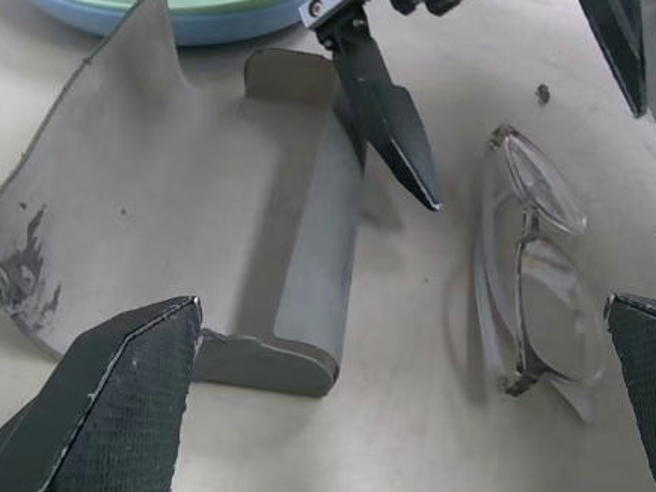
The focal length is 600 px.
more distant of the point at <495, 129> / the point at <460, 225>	The point at <495, 129>
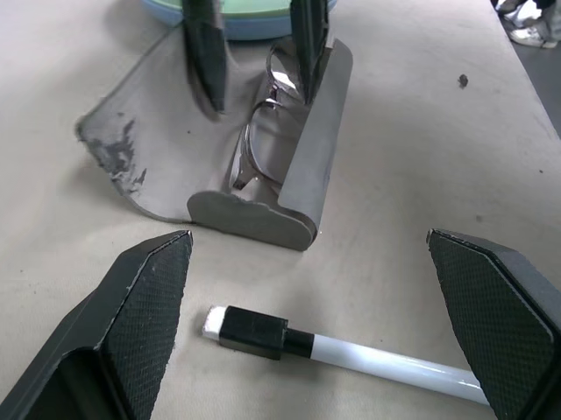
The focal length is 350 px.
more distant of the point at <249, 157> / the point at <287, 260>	The point at <249, 157>
